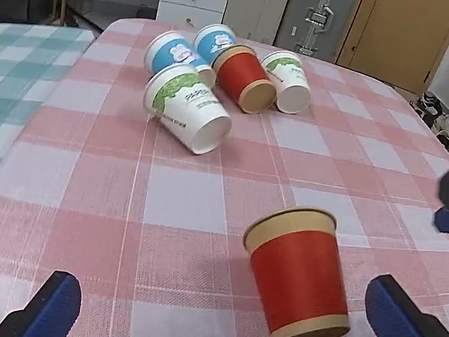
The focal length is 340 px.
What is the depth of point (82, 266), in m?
0.235
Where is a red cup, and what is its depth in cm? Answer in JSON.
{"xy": [299, 278], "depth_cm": 21.0}
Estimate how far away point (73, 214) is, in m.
0.268
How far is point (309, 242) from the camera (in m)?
0.223
